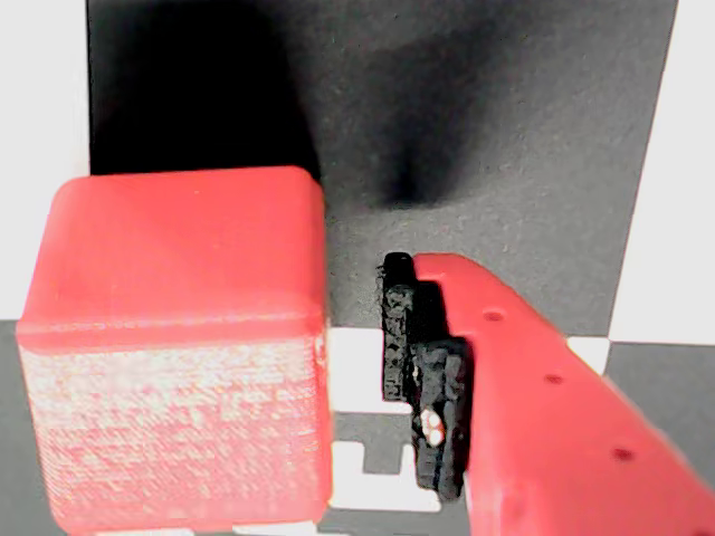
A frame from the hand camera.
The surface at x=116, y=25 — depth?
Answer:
~2.4 in
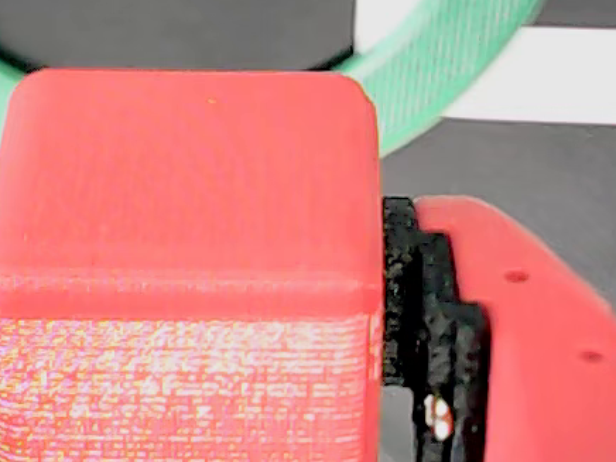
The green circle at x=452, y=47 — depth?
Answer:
~4.5 in
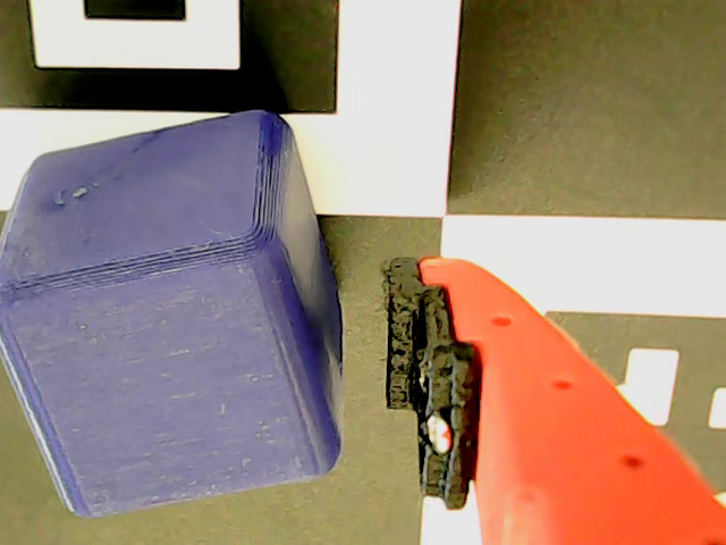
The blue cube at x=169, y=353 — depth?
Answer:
~2.6 in
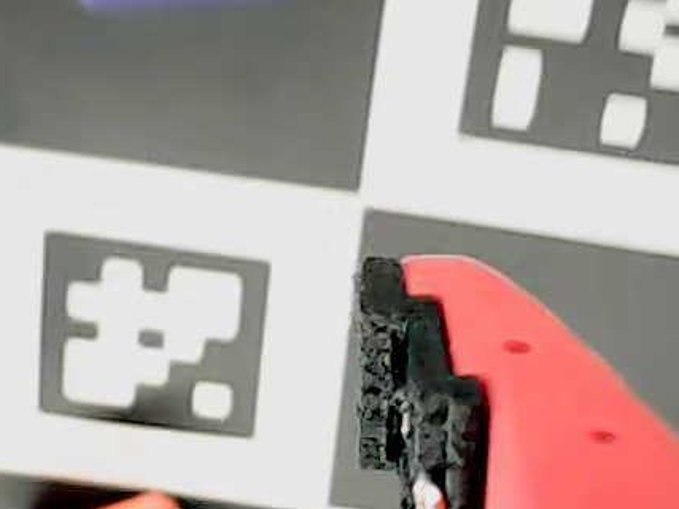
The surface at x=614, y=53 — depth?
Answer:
~7.0 in
